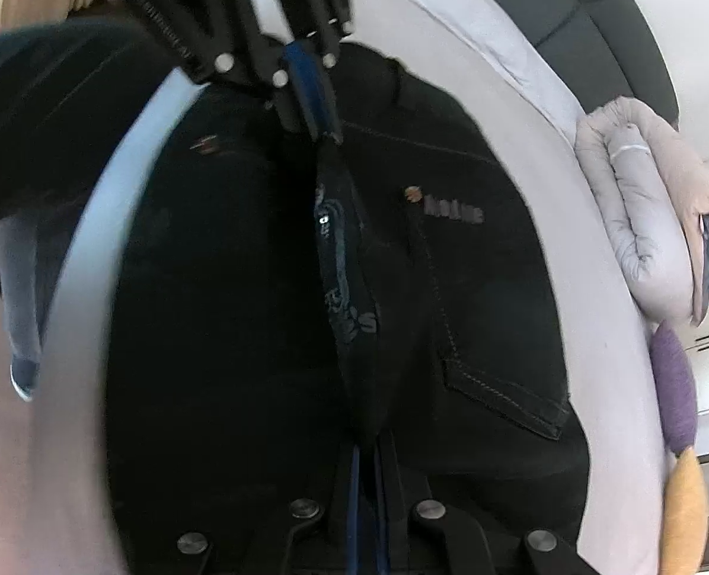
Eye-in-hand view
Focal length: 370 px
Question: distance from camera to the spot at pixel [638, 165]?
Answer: 76.2cm

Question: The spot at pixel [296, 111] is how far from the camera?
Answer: 16.3cm

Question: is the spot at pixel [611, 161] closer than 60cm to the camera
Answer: no

